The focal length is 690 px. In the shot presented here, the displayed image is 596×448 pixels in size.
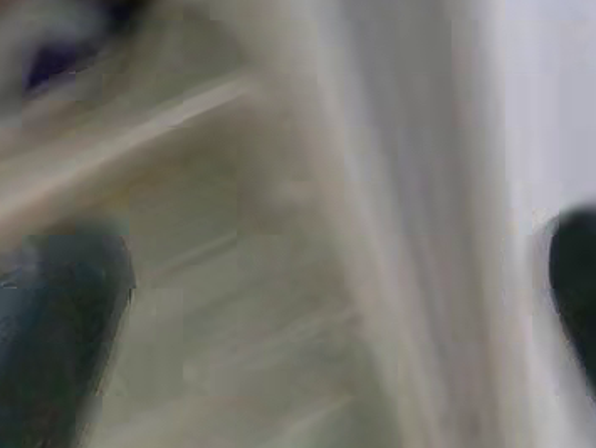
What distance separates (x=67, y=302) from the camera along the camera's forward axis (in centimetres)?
8.0

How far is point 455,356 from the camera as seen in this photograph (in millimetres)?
346

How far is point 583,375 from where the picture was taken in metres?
0.095

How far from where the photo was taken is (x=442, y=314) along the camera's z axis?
32.6cm

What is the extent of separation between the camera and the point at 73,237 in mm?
88
